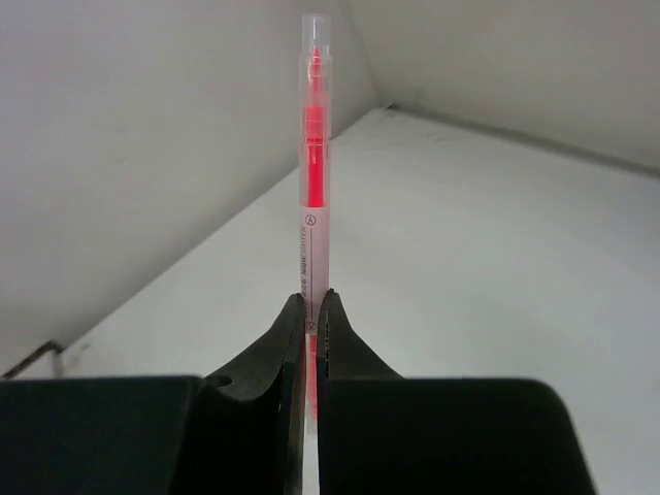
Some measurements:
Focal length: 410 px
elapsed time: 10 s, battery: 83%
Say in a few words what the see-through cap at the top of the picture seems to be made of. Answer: Clear plastic
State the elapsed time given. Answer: The elapsed time is 10 s.
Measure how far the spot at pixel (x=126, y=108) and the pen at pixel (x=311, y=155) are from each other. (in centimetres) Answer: 57.3 centimetres
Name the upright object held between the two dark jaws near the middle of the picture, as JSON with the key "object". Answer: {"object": "highlighter pen"}
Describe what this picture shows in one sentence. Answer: A black two-fingered gripper holds a slim pink-red highlighter upright in front of plain, pale, blurry surfaces.
